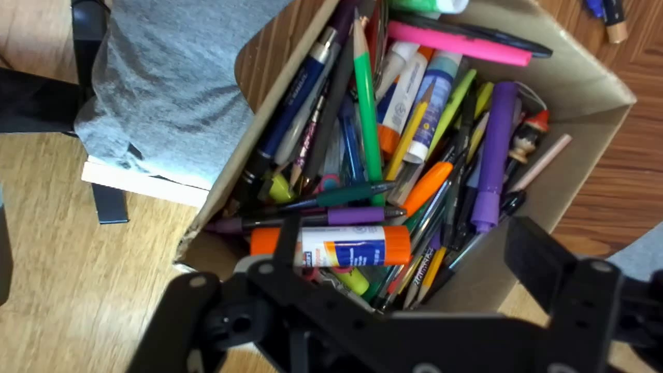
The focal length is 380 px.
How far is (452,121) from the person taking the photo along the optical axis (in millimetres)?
318

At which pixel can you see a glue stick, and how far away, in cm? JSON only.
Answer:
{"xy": [347, 245], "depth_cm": 24.8}

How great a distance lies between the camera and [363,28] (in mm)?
226

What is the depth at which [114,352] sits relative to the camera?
127.8 cm

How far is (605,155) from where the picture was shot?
0.384 metres

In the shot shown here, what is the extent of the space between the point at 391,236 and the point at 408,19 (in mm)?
144

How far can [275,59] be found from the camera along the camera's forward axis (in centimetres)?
29.4

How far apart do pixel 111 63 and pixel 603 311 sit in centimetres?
89.9

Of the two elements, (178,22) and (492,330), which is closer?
(492,330)

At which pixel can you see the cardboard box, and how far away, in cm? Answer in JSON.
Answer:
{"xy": [585, 88], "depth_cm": 25.9}

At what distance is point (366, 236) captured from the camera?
251mm

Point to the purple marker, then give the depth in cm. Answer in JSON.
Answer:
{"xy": [497, 151], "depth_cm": 28.4}

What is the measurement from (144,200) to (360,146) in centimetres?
113.5

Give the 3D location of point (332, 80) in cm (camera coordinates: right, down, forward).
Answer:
(-0.1, -6.9, 24.1)

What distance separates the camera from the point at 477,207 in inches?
10.87

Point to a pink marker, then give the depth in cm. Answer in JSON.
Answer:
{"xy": [461, 43], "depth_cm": 23.1}

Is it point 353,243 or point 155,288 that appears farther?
point 155,288

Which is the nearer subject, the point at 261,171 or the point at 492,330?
the point at 492,330

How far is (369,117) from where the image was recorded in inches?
9.30

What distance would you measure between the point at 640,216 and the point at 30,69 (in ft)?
4.645

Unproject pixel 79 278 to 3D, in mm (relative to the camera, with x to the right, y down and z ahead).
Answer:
(-815, 285, 1216)
